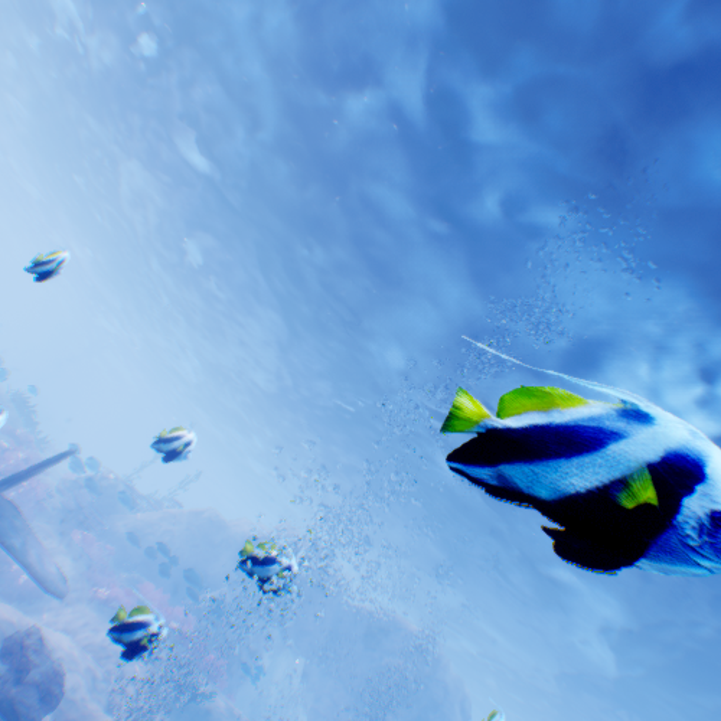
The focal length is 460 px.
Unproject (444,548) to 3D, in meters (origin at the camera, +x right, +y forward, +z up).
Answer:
(4.38, 23.45, -9.61)

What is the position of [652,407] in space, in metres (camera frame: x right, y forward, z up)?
(0.68, 1.03, -0.11)

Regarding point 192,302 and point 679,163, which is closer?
point 679,163

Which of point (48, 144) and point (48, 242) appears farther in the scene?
point (48, 242)

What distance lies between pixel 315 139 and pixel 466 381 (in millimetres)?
8408

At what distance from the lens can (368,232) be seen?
13.7 m

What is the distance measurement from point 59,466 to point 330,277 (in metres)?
29.2

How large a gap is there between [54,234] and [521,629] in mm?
50612

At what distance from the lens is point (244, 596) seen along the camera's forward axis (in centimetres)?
2310

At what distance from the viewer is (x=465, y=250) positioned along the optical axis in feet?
37.6

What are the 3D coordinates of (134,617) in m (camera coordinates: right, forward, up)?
(-2.21, 4.73, -2.54)

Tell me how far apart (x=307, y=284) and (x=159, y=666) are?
13478 mm

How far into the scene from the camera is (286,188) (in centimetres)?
1530

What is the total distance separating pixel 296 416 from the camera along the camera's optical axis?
90.5 feet

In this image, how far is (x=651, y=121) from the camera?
7.21 m

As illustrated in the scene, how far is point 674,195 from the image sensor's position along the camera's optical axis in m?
7.55

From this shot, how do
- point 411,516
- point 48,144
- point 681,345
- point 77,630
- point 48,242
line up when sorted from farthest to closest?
point 48,242 > point 48,144 > point 411,516 > point 77,630 > point 681,345

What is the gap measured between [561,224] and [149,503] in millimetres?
22936

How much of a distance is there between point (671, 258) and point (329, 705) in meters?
24.8

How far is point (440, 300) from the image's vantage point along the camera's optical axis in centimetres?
1315

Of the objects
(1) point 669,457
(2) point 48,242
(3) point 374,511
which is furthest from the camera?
(2) point 48,242

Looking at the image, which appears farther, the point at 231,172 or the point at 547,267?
the point at 231,172

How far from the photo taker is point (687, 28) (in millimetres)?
6289
